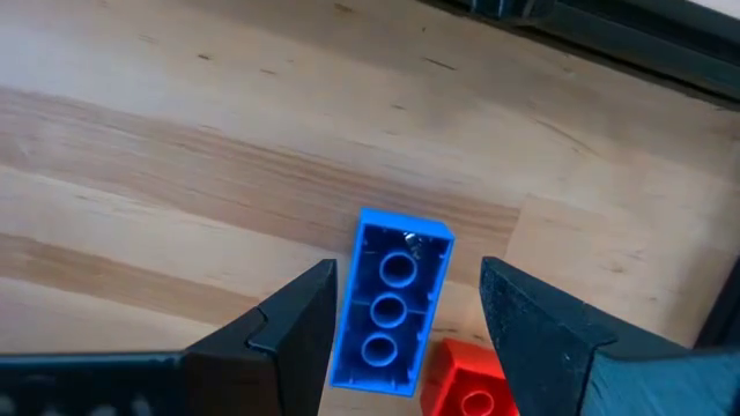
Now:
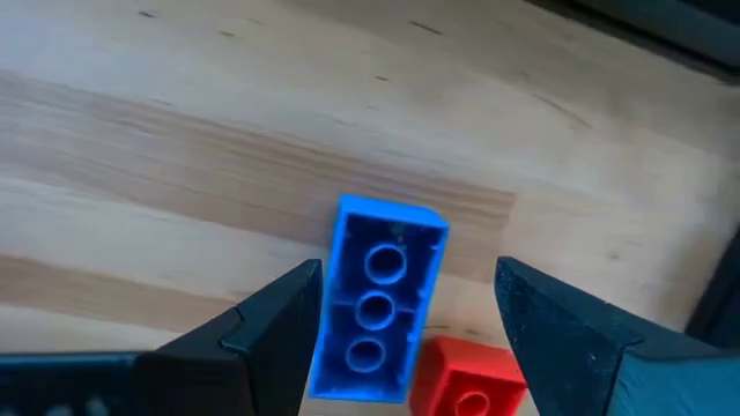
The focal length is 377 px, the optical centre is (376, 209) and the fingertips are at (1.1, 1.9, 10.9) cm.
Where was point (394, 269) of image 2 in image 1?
[406, 274]
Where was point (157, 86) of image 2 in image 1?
[209, 114]
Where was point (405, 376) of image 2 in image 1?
[414, 371]
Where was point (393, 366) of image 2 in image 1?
[404, 362]
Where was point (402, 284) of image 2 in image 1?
[413, 287]
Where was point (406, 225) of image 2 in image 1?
[417, 236]
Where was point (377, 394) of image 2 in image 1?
[390, 387]
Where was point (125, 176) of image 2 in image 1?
[182, 189]
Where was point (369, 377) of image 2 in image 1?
[382, 370]
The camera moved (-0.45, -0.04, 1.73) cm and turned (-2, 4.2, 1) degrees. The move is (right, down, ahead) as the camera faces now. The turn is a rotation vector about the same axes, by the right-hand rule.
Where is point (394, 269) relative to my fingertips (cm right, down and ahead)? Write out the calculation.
In image 1: (406, 274)
Lens distortion: small
Without the rotation = (406, 274) rotated by (2, -4.2, -1) degrees = (379, 260)
Shift in x = 379 - 394 = -15 px
Pixels from centre = 379 - 376 = 3 px
Depth = (focal length * move right - pixels from centre * move ahead) / shift = (377 * (-0.45) - 3 * 1.73) / (-15) = (-169.65 - 5.19) / (-15) = -174.84 / (-15) = 11.7 cm
Right of the camera = (x - centre x) * depth / focal length = (394 - 376) * 11.7 / 377 = 0.6 cm
Down from the camera = (y - centre y) * depth / focal length = (269 - 209) * 11.7 / 377 = 1.9 cm
From the fingertips = (right, down, depth) - fingertips = (0.6, 1.9, 11.7) - (1.1, 1.9, 10.9) = (-0.5, 0.0, 0.8) cm
Between the fingers? maybe
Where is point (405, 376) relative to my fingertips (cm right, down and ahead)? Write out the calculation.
In image 1: (414, 371)
Lens distortion: small
Without the rotation = (414, 371) rotated by (2, -4.2, -1) degrees = (389, 354)
Shift in y = 354 - 376 = -22 px
Pixels from centre = 354 - 209 = 145 px
Depth = (focal length * move down - pixels from centre * move ahead) / shift = (377 * (-0.04) - 145 * 1.73) / (-22) = (-15.08 - 250.85) / (-22) = -265.93 / (-22) = 12.1 cm
Right of the camera = (x - centre x) * depth / focal length = (405 - 376) * 12.1 / 377 = 0.9 cm
Down from the camera = (y - centre y) * depth / focal length = (376 - 209) * 12.1 / 377 = 5.4 cm
From the fingertips = (right, down, depth) - fingertips = (0.9, 5.4, 12.1) - (1.1, 1.9, 10.9) = (-0.2, 3.5, 1.2) cm
Between the fingers? no
